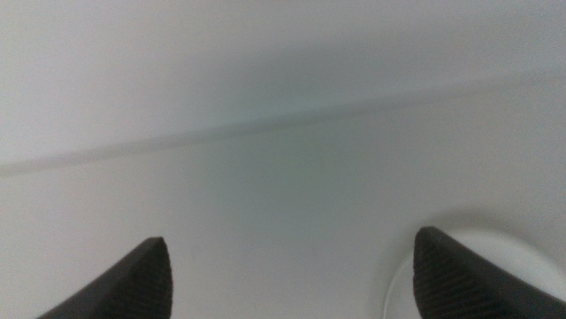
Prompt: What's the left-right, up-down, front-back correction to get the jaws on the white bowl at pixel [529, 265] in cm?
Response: right 23.9, then down 17.3, then forward 22.7

